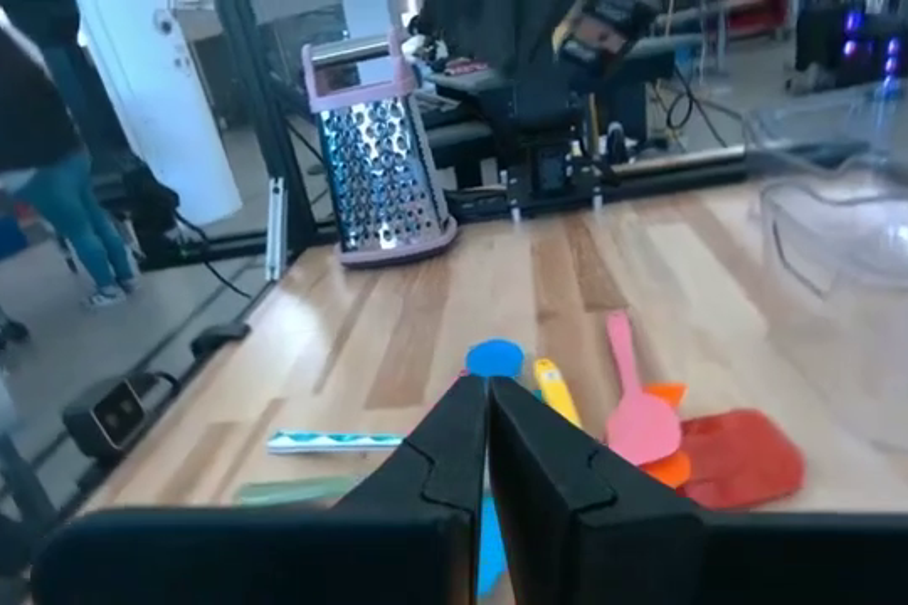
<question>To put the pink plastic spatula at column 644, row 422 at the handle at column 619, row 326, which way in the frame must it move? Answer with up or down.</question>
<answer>up</answer>
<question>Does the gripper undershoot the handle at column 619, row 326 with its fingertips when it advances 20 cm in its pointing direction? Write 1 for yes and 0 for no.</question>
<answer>1</answer>
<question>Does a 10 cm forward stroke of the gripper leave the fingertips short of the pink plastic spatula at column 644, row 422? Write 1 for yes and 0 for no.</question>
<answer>1</answer>
